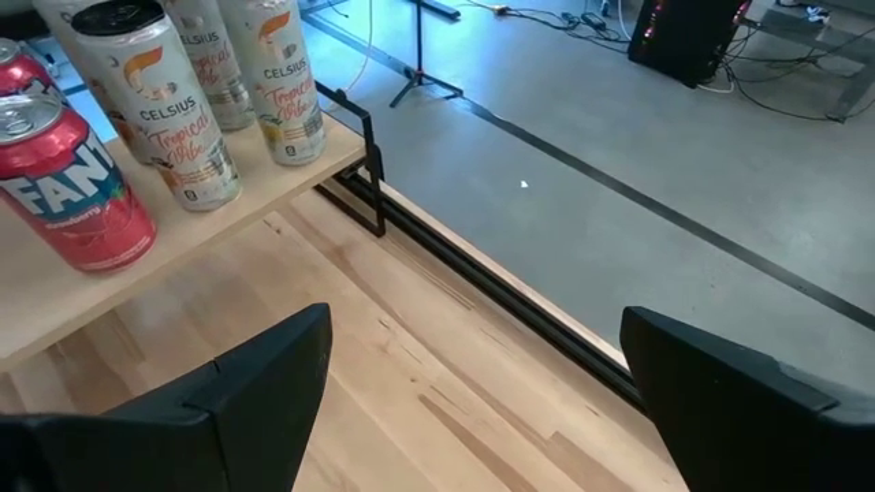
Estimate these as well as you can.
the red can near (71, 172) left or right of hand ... left
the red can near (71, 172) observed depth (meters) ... 0.27
